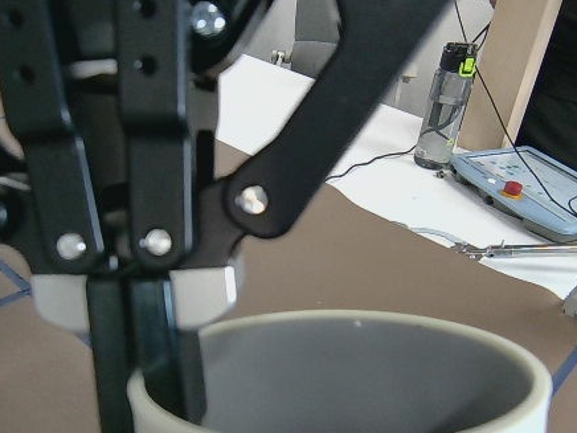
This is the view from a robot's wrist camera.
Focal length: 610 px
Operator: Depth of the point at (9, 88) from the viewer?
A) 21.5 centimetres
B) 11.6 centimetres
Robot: B)
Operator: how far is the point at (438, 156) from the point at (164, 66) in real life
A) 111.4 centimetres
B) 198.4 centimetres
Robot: A)
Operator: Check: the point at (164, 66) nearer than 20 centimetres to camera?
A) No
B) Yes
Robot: B)
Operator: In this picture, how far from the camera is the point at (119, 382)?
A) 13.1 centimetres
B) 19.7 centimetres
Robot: A)
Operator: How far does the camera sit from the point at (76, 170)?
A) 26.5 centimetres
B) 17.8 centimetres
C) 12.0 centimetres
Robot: C)
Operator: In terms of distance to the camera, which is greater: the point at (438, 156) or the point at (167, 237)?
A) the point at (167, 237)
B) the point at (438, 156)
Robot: B)
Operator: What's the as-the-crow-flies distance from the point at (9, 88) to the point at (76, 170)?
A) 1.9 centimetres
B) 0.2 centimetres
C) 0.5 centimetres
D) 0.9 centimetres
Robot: A)
